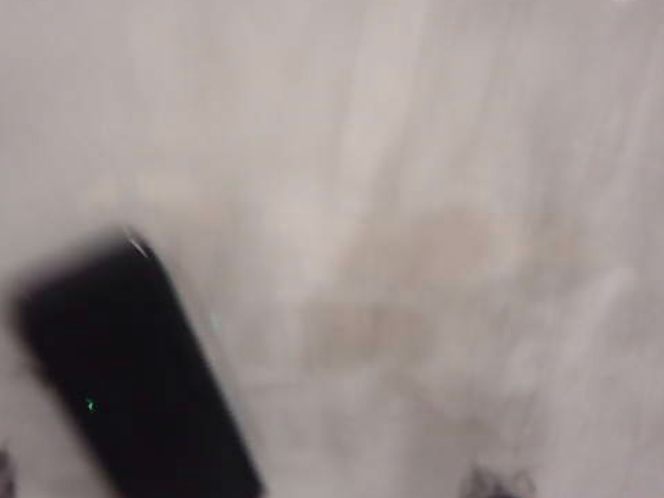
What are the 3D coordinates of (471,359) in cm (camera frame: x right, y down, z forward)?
(7.1, 5.7, 33.1)

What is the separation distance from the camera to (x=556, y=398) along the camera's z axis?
37.1cm

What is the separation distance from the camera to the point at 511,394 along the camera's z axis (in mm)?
353

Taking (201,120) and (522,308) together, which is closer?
(201,120)

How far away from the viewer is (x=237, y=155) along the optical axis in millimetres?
239

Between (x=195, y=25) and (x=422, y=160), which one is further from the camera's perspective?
(x=422, y=160)

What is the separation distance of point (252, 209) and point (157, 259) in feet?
0.136

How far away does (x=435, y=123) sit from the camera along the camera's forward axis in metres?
0.277

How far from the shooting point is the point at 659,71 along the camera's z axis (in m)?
0.331

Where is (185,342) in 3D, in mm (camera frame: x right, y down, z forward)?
(-59, 38, 253)

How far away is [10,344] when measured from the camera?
0.223m

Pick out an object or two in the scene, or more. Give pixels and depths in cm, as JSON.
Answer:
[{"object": "glossy whiteboard", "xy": [428, 169], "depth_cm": 28.3}, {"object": "black magnetic whiteboard eraser", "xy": [137, 392], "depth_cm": 25.0}]

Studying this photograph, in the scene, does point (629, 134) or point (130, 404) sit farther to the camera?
point (629, 134)

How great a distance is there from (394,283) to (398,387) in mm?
56

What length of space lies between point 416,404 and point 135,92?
0.203 metres

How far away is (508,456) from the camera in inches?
14.45

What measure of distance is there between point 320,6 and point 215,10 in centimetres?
4.2

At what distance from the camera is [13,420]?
23.2cm
